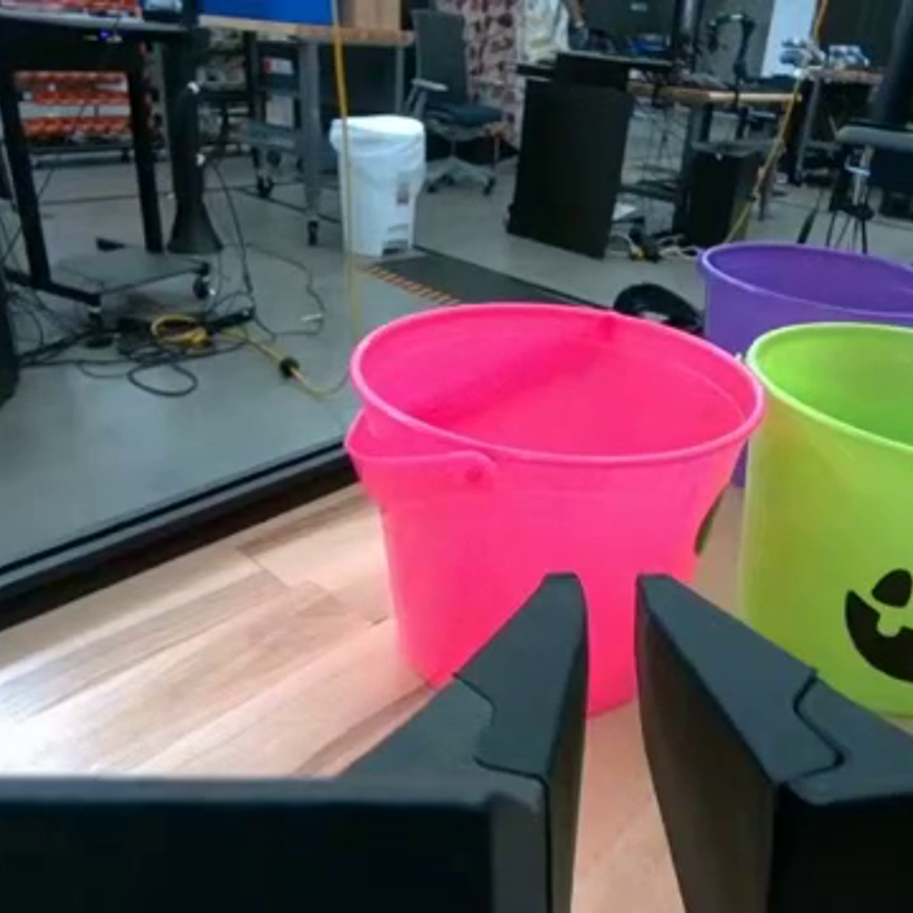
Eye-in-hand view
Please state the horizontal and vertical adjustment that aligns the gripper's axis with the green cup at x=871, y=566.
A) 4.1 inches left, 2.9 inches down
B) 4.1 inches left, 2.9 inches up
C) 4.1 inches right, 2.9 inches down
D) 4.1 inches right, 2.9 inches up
C
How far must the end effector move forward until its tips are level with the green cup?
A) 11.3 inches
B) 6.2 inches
B
